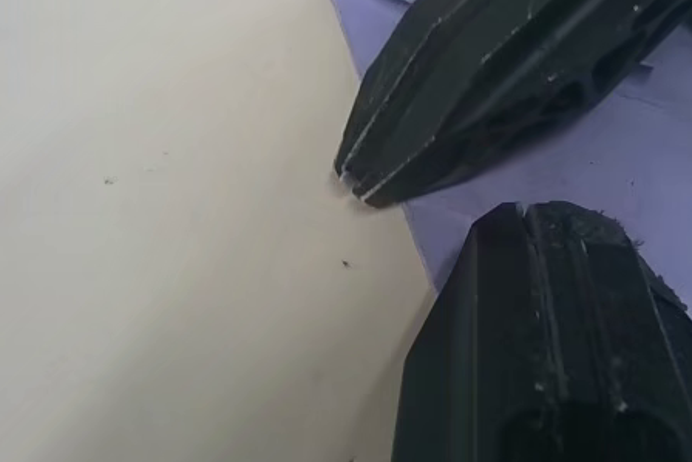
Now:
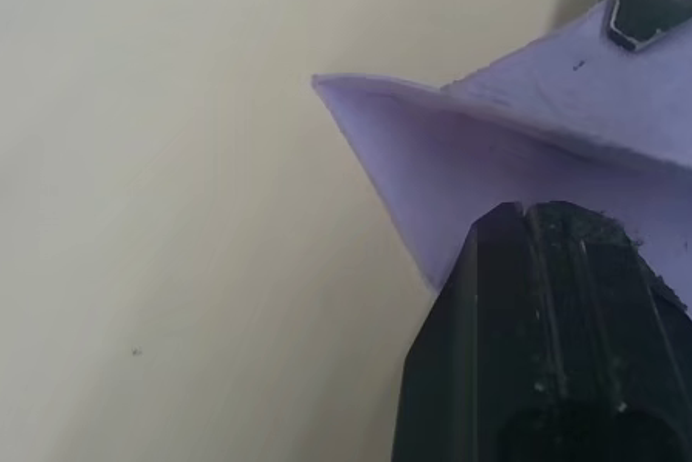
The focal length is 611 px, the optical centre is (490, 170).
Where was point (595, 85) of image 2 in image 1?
[583, 175]
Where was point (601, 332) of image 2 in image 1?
on the gripper
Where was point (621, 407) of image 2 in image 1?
on the gripper
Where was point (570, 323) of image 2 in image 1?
on the gripper
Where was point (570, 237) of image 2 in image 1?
on the gripper
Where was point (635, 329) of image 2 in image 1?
on the gripper
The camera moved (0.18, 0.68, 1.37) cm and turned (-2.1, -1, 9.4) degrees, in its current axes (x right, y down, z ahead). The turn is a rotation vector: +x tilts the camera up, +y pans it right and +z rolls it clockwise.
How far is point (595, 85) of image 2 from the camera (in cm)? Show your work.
Same point in image 1: (583, 175)
Lens distortion: small
Without the rotation = (583, 175) rotated by (2.1, 1, -9.4) degrees = (592, 136)
Disparity in y = 136 - 85 = 51 px
Pixels from centre = 136 - 170 = -34 px
Depth = (focal length * move down - pixels from centre * move ahead) / disparity = (611 * 0.68 - (-34) * 1.37) / 51 = (415.48 - (-46.58)) / 51 = 462.06 / 51 = 9.1 cm
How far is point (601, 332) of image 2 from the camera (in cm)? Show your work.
Same point in image 1: it moves with the camera, so can't triangulate
Estimated depth ~ 6.2 cm
